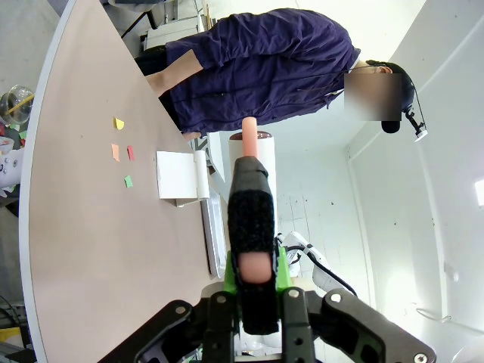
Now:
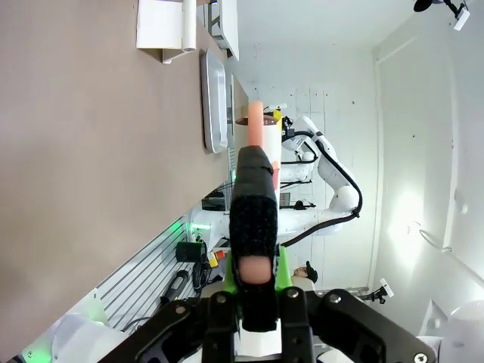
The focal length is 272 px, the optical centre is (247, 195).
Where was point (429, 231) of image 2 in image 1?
[426, 307]
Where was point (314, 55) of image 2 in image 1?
[290, 164]
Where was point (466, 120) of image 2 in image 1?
[442, 196]
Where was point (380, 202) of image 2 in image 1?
[373, 292]
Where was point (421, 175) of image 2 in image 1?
[408, 258]
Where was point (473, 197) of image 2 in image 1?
[461, 264]
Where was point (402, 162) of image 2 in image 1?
[388, 250]
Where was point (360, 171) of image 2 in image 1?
[349, 267]
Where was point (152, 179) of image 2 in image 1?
hidden
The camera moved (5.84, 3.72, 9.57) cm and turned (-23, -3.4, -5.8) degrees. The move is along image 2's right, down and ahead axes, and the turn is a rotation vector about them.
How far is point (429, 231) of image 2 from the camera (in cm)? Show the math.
Match in image 1: (426, 307)
Lens distortion: too large to triangulate
Estimated depth ≈ 227.0 cm
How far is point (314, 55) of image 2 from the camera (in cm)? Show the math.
Match in image 1: (290, 164)
Lens distortion: too large to triangulate
Estimated depth ≈ 342.9 cm
